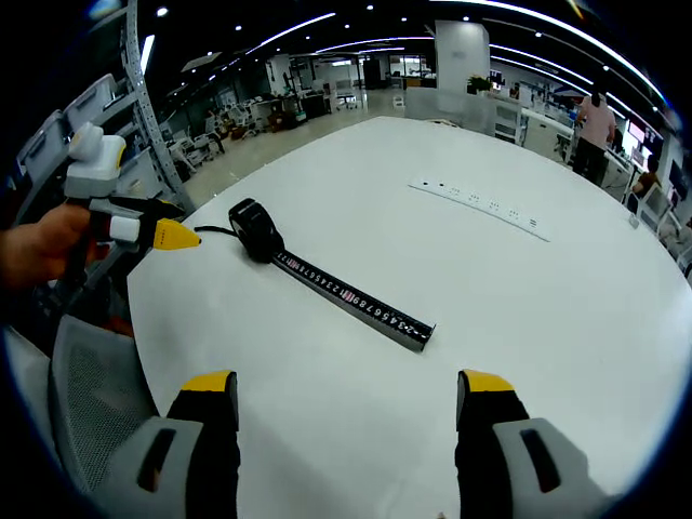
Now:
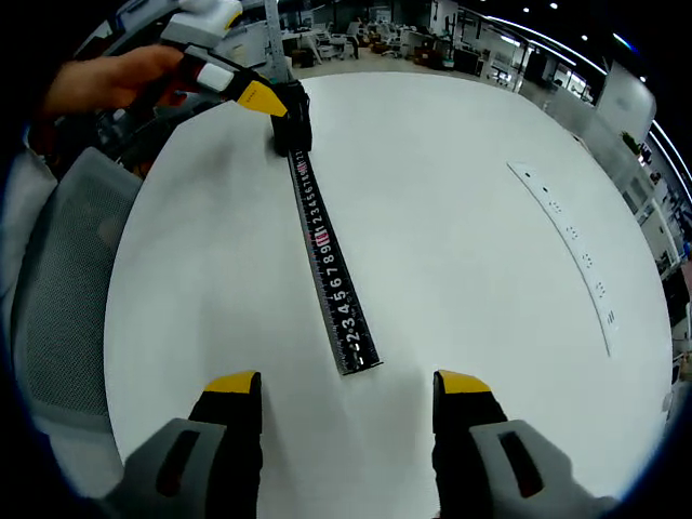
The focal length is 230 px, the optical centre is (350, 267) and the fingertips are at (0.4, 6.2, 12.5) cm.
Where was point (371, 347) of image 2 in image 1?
[423, 326]
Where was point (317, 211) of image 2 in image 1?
[331, 283]
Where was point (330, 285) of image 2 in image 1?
[376, 315]
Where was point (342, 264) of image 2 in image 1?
[374, 301]
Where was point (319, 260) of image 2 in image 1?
[358, 307]
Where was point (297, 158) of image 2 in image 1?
[282, 259]
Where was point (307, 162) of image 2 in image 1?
[294, 258]
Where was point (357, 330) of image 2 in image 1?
[409, 324]
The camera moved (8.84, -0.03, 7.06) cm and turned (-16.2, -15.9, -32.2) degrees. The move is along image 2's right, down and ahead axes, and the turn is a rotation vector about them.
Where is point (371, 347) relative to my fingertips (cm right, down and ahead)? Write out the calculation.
Same point in image 1: (423, 326)
Lens distortion: small
Without the rotation = (423, 326) rotated by (16.2, 15.9, 32.2) degrees = (463, 315)
Parallax in x = 463 - 371 = 92 px
Pixels from centre = 463 - 350 = 113 px
Depth = (focal length · move right - pixels from centre · move ahead) / parallax = (230 · 8.84 - 113 · 7.06) / 92 = (2033.2 - 797.78) / 92 = 1235.42 / 92 = 13.4 cm
Right of the camera ≈ 1.3 cm
Down from the camera ≈ 4.9 cm
From the fingertips = (right, down, depth) - fingertips = (1.3, 4.9, 13.4) - (0.4, 6.2, 12.5) = (0.9, -1.3, 0.9) cm
Between the fingers? maybe
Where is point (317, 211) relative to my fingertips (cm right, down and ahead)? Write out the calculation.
Same point in image 1: (331, 283)
Lens distortion: small
Without the rotation = (331, 283) rotated by (16.2, 15.9, 32.2) degrees = (405, 225)
Parallax in x = 405 - 317 = 88 px
Pixels from centre = 405 - 350 = 55 px
Depth = (focal length · move right - pixels from centre · move ahead) / parallax = (230 · 8.84 - 55 · 7.06) / 88 = (2033.2 - 388.3) / 88 = 1644.9 / 88 = 18.7 cm
Right of the camera ≈ -2.8 cm
Down from the camera ≈ -4.7 cm
From the fingertips = (right, down, depth) - fingertips = (-2.8, -4.7, 18.7) - (0.4, 6.2, 12.5) = (-3.2, -10.9, 6.2) cm
Between the fingers? no
